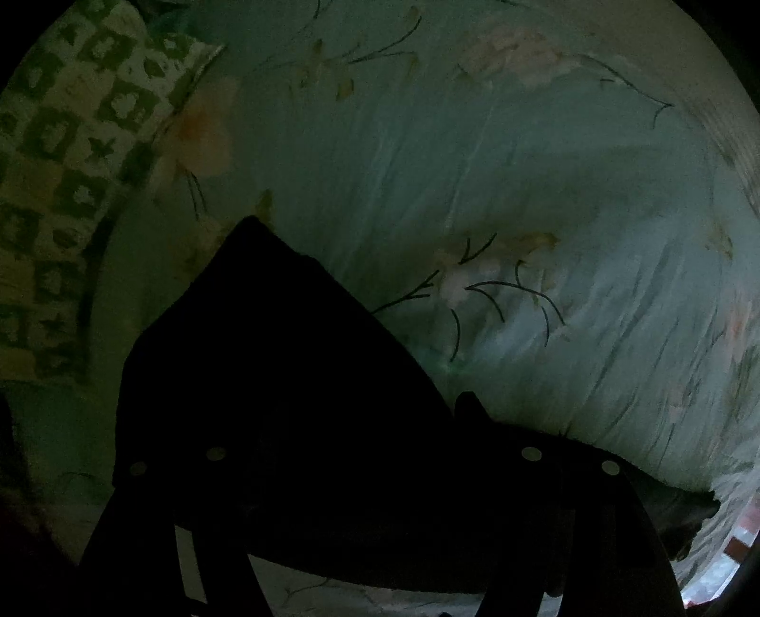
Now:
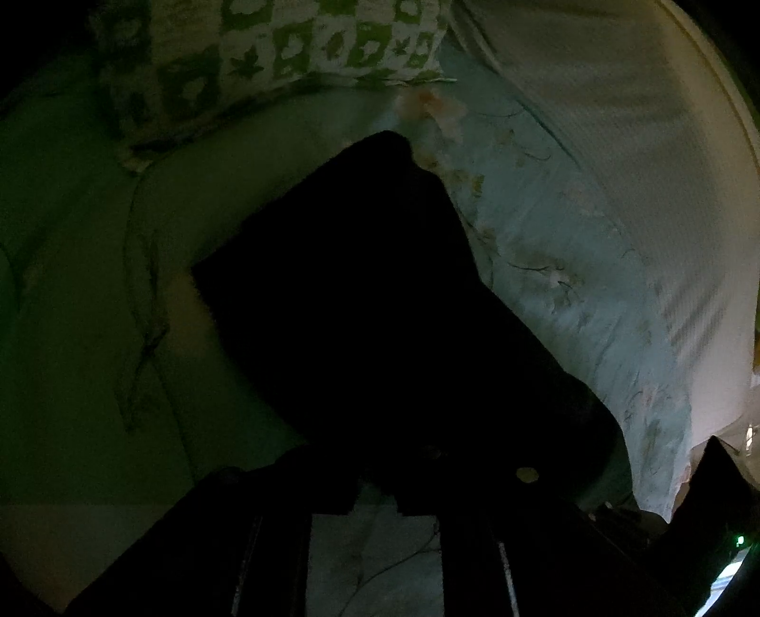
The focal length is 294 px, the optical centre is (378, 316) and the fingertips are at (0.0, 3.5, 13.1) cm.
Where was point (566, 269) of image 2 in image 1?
[501, 234]
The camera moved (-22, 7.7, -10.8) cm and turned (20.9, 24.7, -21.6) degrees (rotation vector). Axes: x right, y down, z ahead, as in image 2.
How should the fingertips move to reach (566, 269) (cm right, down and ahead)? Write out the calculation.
Match in image 1: (501, 234)
Lens distortion: too large to triangulate
Estimated depth ≈ 26.6 cm
Right of the camera ≈ 20.3 cm
Down from the camera ≈ -5.0 cm
Offset = (right, down, depth) - fingertips = (20.3, -5.0, 26.6) - (0.0, 3.5, 13.1) = (20.3, -8.5, 13.5) cm
Between the fingers? no
